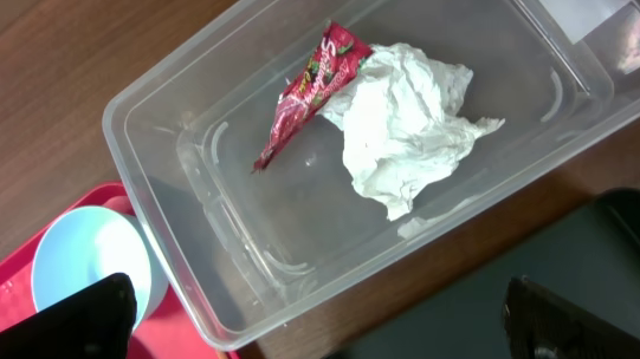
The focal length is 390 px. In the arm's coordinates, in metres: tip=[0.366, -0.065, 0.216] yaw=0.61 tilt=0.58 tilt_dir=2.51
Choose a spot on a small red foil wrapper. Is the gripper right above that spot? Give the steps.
Small red foil wrapper: at (330, 70)
Going straight down, the gripper lands at: (376, 228)
Gap right in the picture ≈ -0.032 m
Gap up in the picture ≈ 0.124 m
Picture right, in the arm's axes = (cos(yaw), sin(yaw)) = (cos(0.61), sin(0.61)) = (0.820, 0.573)
Picture up, in the arm's axes = (-sin(yaw), cos(yaw)) = (-0.573, 0.820)
Move = gap right · picture right + gap up · picture up = -0.032 · (0.820, 0.573) + 0.124 · (-0.573, 0.820) = (-0.097, 0.083) m
Target = tip + move = (0.366, -0.065) + (-0.097, 0.083) = (0.269, 0.018) m
Length of the move = √((-0.097)² + 0.083²) = 0.128 m
Lined up (within 0.02 m)? 0.128 ≥ 0.02, so no
